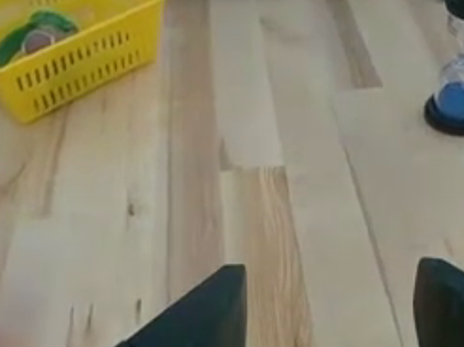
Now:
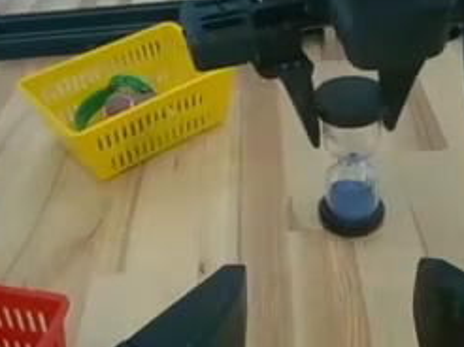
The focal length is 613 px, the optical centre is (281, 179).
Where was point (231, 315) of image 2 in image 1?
on the gripper
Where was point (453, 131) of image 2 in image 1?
[385, 68]
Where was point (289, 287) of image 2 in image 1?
[221, 226]
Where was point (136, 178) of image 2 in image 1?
[61, 120]
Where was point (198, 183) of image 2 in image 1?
[127, 124]
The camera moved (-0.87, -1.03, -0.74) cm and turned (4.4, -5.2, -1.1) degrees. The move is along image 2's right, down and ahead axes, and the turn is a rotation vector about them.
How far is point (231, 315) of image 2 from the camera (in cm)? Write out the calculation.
In image 1: it moves with the camera, so can't triangulate
Depth by eye ≈ 8.4 cm
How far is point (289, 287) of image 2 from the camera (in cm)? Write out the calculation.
In image 1: (221, 226)
Lens distortion: small
Without the rotation = (221, 226) rotated by (-4.4, 5.2, 1.1) degrees = (275, 273)
Shift in x = 275 - 289 = -14 px
Pixels from centre = 275 - 281 = -6 px
Depth = (focal length * move right - pixels from centre * move ahead) / shift = (613 * (-0.87) - (-6) * (-0.74)) / (-14) = (-533.31 - 4.44) / (-14) = -537.75 / (-14) = 38.4 cm
